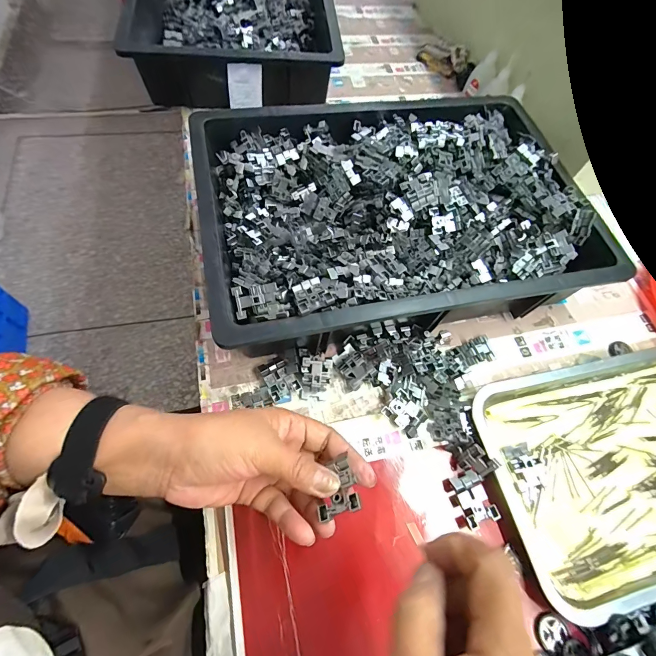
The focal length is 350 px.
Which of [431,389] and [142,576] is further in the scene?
[431,389]

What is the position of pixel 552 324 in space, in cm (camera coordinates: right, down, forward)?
(28.9, -0.4, 45.5)

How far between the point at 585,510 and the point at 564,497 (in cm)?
2.2

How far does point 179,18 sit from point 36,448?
2.640 ft

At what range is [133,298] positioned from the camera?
1.224 m

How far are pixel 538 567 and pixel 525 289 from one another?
260 mm

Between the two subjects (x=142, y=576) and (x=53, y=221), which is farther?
(x=53, y=221)

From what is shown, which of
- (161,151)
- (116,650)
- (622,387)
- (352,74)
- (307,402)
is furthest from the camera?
(161,151)

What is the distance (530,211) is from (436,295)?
226 millimetres

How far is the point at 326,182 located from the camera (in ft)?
1.467

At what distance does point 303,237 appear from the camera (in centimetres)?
39.5

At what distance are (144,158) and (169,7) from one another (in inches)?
41.70

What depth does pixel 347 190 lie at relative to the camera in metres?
0.447

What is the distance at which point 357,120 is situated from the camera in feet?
1.544

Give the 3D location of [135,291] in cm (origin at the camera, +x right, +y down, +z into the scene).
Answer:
(-67.4, -12.8, 123.7)

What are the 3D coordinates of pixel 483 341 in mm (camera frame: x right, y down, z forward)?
(187, 17, 426)

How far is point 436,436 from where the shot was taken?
351 mm

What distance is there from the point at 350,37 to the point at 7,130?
1.870m

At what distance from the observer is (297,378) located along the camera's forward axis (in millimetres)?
378

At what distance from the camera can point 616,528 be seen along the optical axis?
1.144 feet

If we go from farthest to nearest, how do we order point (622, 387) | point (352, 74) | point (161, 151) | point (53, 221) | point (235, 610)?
point (161, 151)
point (53, 221)
point (352, 74)
point (622, 387)
point (235, 610)

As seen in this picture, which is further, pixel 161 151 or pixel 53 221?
pixel 161 151

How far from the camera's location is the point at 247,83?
53.7 centimetres
